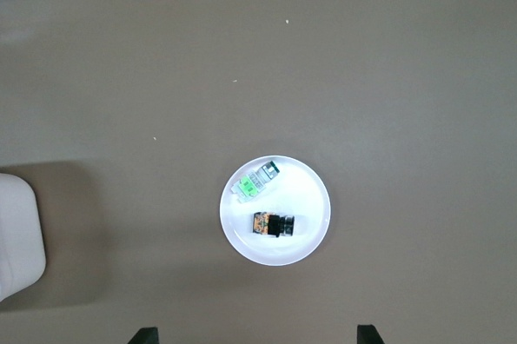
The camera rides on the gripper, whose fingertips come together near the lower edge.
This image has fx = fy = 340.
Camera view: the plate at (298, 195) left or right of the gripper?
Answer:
right
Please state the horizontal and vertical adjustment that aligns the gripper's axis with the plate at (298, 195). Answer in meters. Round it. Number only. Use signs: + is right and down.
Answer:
0.05, -0.04
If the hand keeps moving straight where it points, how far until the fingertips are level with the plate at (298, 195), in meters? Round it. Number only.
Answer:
0.42
